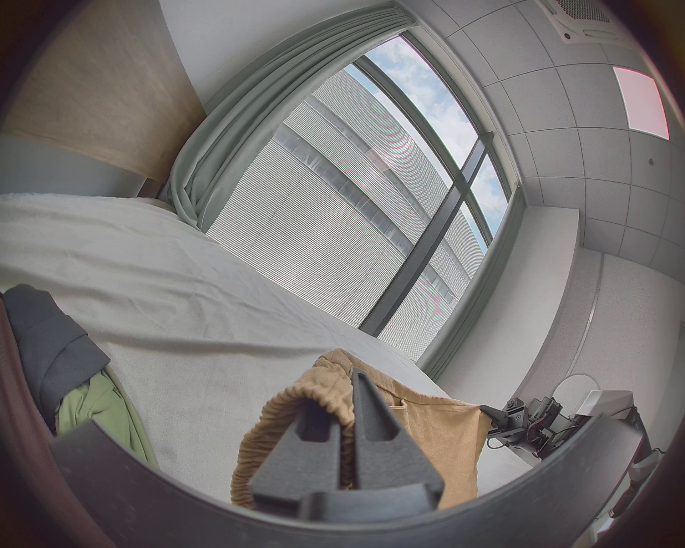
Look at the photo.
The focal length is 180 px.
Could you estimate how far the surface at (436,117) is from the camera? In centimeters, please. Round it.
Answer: 125 cm
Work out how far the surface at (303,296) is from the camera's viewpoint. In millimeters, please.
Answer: 1167 mm
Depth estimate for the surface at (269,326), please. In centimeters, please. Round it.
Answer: 48 cm
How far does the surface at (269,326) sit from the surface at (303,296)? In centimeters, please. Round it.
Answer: 69 cm
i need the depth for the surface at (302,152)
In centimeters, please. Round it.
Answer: 94 cm
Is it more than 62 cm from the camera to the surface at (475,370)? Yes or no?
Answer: yes
